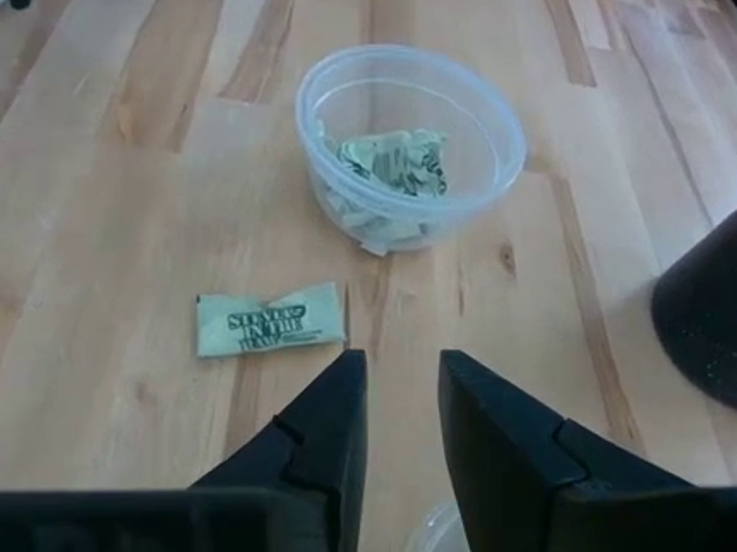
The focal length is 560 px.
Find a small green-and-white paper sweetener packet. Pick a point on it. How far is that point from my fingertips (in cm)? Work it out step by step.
Where the fingertips would meet: pixel (416, 381), depth ~ 10.9 cm
Small green-and-white paper sweetener packet: pixel (245, 323), depth ~ 23.4 cm
Ahead = object depth - fingertip depth = 23.4 - 10.9 = 12.5 cm
Right of the fingertips ~ -5.9 cm
Down from the fingertips ~ -0.3 cm
Distance = sqrt(ahead**2 + right**2 + down**2) = sqrt(12.5**2 + (-5.9)**2 + (-0.3)**2) = 13.8 cm
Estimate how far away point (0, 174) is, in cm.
25.3
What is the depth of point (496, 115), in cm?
27.0
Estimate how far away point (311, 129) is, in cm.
23.7
